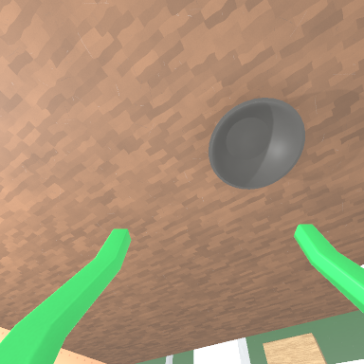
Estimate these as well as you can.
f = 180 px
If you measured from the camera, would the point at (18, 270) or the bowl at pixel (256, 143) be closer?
That would be the bowl at pixel (256, 143).
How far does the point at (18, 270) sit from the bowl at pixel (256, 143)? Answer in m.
The distance is about 0.518 m.
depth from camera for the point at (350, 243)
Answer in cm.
It's roughly 29.7 cm from the lens.
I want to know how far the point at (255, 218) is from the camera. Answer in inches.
Approximately 11.1 in.
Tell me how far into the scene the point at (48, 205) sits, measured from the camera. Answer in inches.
Roughly 11.6 in.
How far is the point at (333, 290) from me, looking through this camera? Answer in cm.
It's roughly 37.9 cm from the lens.
